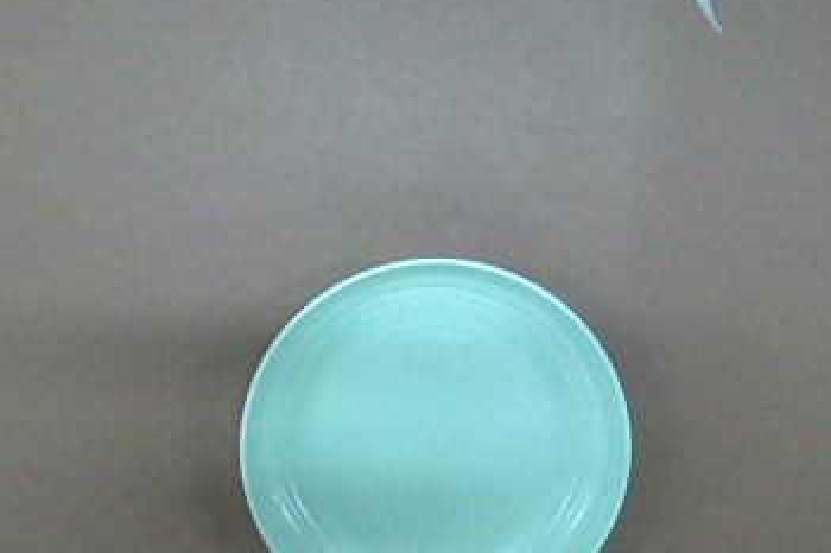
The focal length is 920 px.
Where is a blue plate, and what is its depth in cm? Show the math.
Location: (440, 433)
Edges: (240, 447), (630, 447)
Size in pixels = 630 - 240 = 390 px
Actual size ≈ 19.7 cm
Distance = focal length · actual size / size in pixels = 920 · 19.7 / 390 = 46.5 cm
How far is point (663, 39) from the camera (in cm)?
45.4
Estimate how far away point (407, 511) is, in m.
0.489
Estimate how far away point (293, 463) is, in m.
0.484
